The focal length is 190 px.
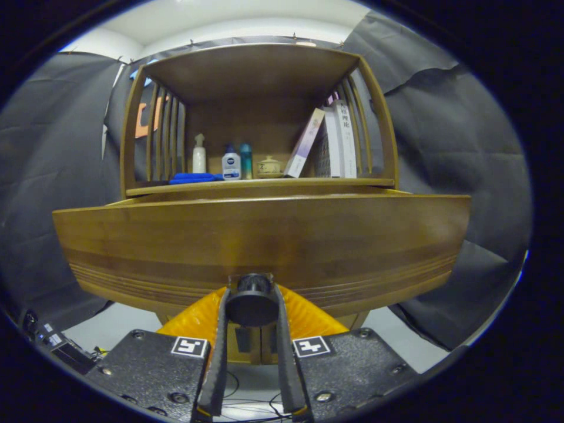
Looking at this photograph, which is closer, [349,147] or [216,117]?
[349,147]

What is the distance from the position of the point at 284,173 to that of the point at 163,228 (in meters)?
0.47

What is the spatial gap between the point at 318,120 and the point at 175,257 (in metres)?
0.50

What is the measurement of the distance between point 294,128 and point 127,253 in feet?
2.13

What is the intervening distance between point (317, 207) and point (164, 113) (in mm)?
536

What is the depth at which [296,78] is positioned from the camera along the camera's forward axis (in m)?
0.44

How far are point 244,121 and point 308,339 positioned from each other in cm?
69.6

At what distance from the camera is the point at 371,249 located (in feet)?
0.52

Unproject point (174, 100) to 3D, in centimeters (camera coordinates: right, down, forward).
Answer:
(-33.9, -43.6, 44.8)

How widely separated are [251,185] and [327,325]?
0.862 feet

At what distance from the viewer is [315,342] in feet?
0.21

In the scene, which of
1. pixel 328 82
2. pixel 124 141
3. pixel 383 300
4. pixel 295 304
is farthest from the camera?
pixel 328 82

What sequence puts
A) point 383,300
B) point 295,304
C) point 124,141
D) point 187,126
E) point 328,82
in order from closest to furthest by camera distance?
point 295,304, point 383,300, point 124,141, point 328,82, point 187,126

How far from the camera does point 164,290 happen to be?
0.14 m

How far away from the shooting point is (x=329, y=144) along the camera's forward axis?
479 millimetres

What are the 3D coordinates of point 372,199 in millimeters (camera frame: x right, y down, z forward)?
(76, -12, 145)

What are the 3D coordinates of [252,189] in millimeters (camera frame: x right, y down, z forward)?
(-49, -43, 315)

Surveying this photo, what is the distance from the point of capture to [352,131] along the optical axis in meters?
0.45

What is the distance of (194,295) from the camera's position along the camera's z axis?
14.5 cm

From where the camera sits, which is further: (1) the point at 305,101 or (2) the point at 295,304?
(1) the point at 305,101

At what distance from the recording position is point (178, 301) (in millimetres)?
144

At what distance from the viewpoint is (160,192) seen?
293 mm
